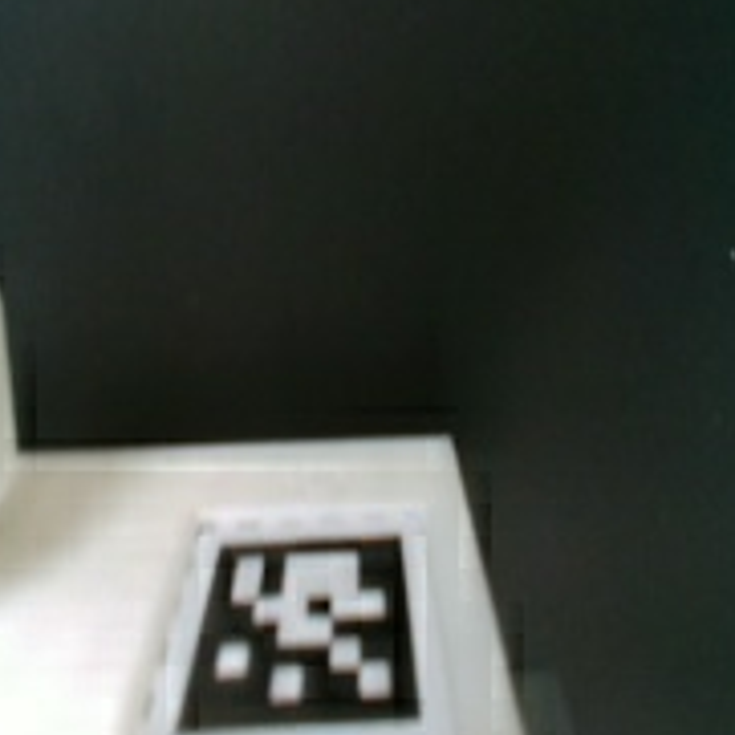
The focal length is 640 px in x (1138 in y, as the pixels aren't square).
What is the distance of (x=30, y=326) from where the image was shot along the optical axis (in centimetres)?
9.4

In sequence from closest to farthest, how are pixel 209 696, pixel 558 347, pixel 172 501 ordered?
pixel 209 696 < pixel 172 501 < pixel 558 347

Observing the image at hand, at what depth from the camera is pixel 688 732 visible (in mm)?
116

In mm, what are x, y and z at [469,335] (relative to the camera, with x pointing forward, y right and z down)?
(98, 16, -3)

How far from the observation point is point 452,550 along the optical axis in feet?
0.24

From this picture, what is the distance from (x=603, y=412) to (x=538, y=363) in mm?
12

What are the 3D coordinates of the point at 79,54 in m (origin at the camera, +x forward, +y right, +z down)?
(0.087, -0.039, -0.024)

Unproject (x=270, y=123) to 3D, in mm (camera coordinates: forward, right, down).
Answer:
(91, -14, -19)

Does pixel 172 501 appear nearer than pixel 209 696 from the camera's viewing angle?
No

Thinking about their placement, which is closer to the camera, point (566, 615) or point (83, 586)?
point (83, 586)

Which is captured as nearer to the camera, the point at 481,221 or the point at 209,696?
the point at 209,696

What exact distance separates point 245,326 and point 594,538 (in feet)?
0.20

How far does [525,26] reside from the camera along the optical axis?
9.1cm

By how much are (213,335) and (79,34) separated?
29 mm

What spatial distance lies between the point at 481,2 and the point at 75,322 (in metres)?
0.06

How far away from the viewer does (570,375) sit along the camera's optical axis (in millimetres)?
101

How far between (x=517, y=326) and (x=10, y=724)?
0.07m

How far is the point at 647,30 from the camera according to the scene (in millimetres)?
92

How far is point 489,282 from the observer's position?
97 mm

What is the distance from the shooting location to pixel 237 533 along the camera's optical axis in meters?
0.07

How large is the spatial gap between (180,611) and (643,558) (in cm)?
7.8

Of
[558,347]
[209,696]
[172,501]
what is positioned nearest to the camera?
[209,696]

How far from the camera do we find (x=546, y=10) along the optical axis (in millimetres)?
90
